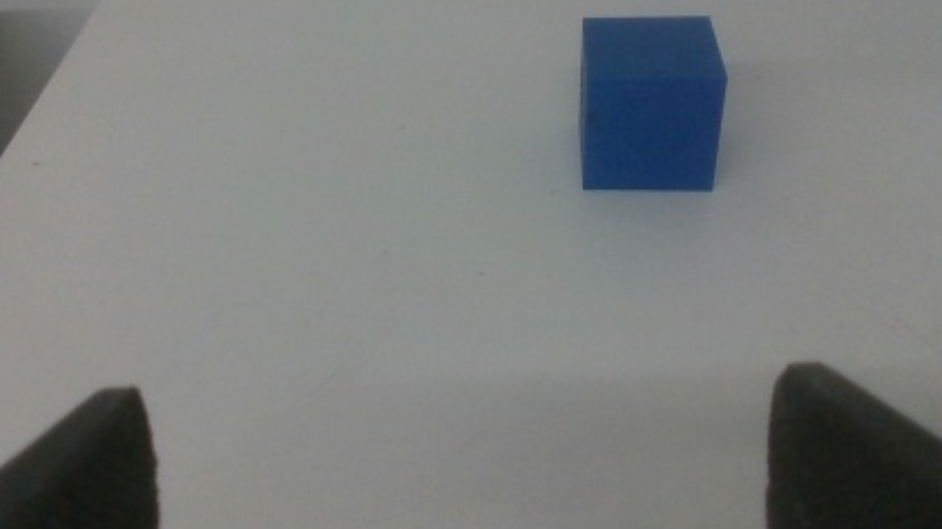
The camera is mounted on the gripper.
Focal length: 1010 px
**Suppose another picture is butted against this photo's left edge. Is the blue cube near column 652, row 68 nearer that shared border than the opposite edge?**
no

**Suppose the blue cube near column 652, row 68 gets bumped leftward in the photo. Does that move it toward the centre?**
yes

